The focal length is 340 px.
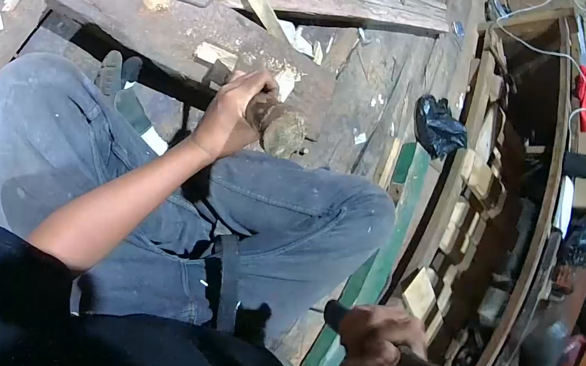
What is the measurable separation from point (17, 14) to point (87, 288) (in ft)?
1.518

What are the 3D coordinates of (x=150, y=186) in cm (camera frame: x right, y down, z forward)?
(-14.7, 0.6, 33.2)

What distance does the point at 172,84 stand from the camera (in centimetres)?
54.1

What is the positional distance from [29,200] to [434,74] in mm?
1242

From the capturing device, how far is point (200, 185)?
0.517 m

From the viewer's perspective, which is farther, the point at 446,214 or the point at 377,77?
the point at 446,214

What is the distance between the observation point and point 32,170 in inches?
10.78

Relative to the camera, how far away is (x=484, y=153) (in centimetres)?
123.5

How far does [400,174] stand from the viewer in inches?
39.32

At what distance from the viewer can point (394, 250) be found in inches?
40.20

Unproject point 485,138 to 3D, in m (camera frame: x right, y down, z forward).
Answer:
(0.820, -0.144, 1.255)

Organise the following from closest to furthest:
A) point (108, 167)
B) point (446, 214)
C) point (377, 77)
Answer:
1. point (108, 167)
2. point (377, 77)
3. point (446, 214)

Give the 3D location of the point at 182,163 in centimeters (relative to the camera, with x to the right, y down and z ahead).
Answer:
(-12.4, -2.1, 36.8)

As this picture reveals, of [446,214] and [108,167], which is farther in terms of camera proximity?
[446,214]

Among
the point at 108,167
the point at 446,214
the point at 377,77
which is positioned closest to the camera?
the point at 108,167

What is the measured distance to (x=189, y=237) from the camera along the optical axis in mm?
521

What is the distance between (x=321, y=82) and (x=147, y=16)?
368mm

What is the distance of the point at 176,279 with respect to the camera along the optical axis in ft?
1.393

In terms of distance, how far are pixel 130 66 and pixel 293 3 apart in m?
0.374

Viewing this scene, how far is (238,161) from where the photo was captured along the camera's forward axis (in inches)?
22.39

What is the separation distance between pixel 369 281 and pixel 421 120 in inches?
20.73

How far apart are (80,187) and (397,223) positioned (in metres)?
0.883

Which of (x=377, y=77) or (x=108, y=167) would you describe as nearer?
(x=108, y=167)
